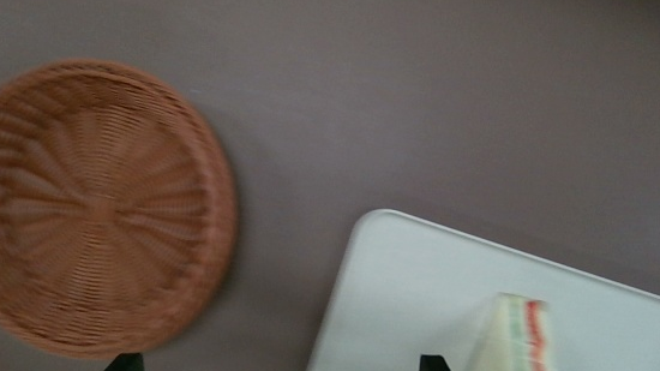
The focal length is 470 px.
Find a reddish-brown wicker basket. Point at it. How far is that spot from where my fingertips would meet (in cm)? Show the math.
Where the fingertips would meet: pixel (285, 360), depth: about 16.3 cm
Reddish-brown wicker basket: pixel (87, 205), depth: about 49.8 cm
Forward = object depth - fingertip depth = 49.8 - 16.3 = 33.5 cm
Right of the fingertips: about -23.8 cm
Down from the fingertips: about -5.9 cm
Total distance = sqrt(forward^2 + right^2 + down^2) = sqrt(33.5^2 + (-23.8)^2 + (-5.9)^2) = 41.5 cm
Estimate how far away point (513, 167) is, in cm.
49.4
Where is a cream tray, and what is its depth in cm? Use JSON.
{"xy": [413, 301], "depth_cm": 50.1}
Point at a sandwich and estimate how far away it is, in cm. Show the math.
Position in the image: (517, 364)
Edges: (467, 366), (552, 366)
Span in the image = 552 - 467 = 85 px
True span: about 8.4 cm
Distance = focal length * true span / span in the image = 470 * 8.4 / 85 = 46.4 cm
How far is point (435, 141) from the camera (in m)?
0.496
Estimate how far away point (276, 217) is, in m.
0.502
